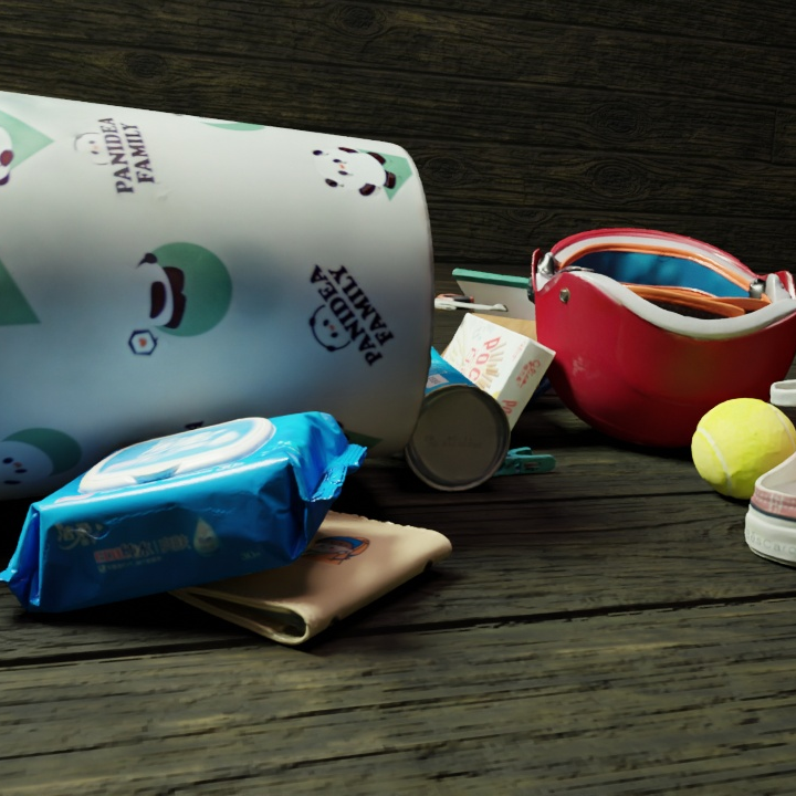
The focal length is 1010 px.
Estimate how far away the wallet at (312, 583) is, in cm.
46.8
